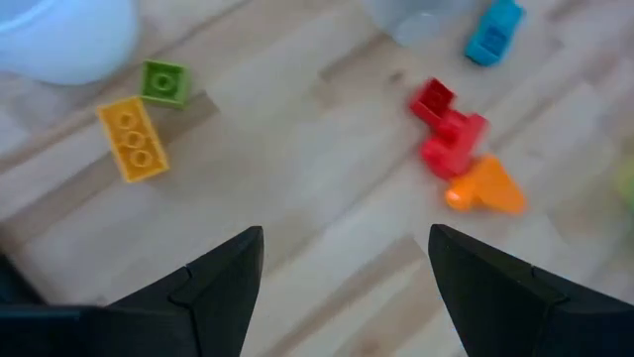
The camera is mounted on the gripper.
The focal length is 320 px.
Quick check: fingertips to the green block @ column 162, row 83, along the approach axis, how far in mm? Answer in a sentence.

The axial distance from the jaws to the green block @ column 162, row 83 is 179 millimeters.

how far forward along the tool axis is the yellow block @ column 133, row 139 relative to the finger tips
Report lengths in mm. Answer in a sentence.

The along-axis distance from the fingertips to the yellow block @ column 133, row 139 works out to 155 millimeters.

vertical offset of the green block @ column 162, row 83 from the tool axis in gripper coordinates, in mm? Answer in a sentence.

For the arm to point straight at the green block @ column 162, row 83, its up/down shift in the tool frame is 41 millimeters up.

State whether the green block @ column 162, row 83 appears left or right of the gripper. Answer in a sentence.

To center on the green block @ column 162, row 83, the arm must translate left.

